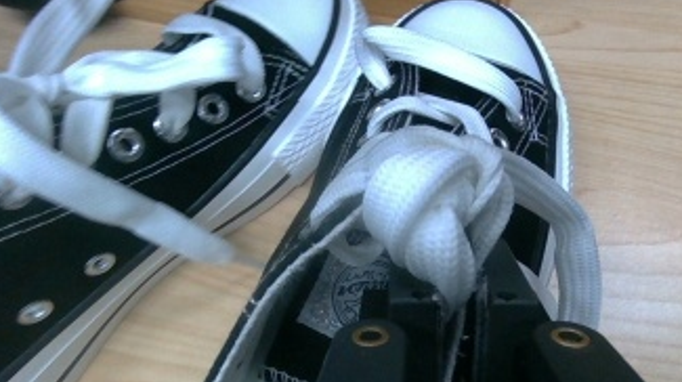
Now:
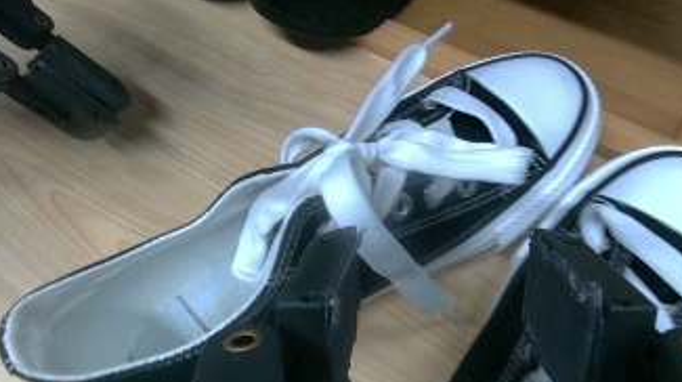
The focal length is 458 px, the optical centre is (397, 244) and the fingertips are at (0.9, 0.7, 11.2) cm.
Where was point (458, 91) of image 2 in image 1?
[193, 16]
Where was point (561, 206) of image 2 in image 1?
[338, 112]
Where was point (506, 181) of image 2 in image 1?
[221, 78]
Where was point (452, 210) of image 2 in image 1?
[204, 142]
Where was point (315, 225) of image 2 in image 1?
out of view
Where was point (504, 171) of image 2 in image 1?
[215, 64]
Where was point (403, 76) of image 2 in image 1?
out of view
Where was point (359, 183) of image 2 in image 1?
[16, 114]
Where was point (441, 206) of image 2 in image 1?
[187, 138]
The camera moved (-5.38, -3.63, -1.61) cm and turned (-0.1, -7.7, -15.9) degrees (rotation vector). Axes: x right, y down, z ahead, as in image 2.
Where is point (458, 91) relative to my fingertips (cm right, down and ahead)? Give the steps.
Same point in image 1: (193, 16)
Lens distortion: small
Without the rotation = (193, 16) rotated by (0.1, 7.7, 15.9) degrees = (328, -13)
Disparity in x = 328 − 458 = -130 px
Pixels from centre = 328 − 397 = -69 px
Depth = (focal length × move right − pixels from centre × move ahead) ÷ disparity = (458 × (-5.38) − (-69) × (-1.61)) ÷ (-130) = (-2464.04 − 111.09) ÷ (-130) = -2575.13 ÷ (-130) = 19.8 cm
Right of the camera = (x − centre x) × depth ÷ focal length = (458 − 397) × 19.8 ÷ 458 = 2.6 cm
Down from the camera = (y − centre y) × depth ÷ focal length = (91 − 244) × 19.8 ÷ 458 = -6.6 cm
Offset = (right, down, depth) − fingertips = (2.6, -6.6, 19.8) − (0.9, 0.7, 11.2) = (1.7, -7.3, 8.6) cm
Between the fingers? no
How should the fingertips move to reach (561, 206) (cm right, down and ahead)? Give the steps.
Same point in image 1: (338, 112)
Lens distortion: small
Without the rotation = (338, 112) rotated by (0.1, 7.7, 15.9) degrees = (437, 109)
Disparity in x = 437 − 561 = -124 px
Pixels from centre = 437 − 397 = 40 px
Depth = (focal length × move right − pixels from centre × move ahead) ÷ disparity = (458 × (-5.38) − 40 × (-1.61)) ÷ (-124) = (-2464.04 − (-64.4)) ÷ (-124) = -2399.64 ÷ (-124) = 19.4 cm
Right of the camera = (x − centre x) × depth ÷ focal length = (561 − 397) × 19.4 ÷ 458 = 6.9 cm
Down from the camera = (y − centre y) × depth ÷ focal length = (206 − 244) × 19.4 ÷ 458 = -1.6 cm
Offset = (right, down, depth) − fingertips = (6.9, -1.6, 19.4) − (0.9, 0.7, 11.2) = (6.0, -2.3, 8.2) cm
Between the fingers? no
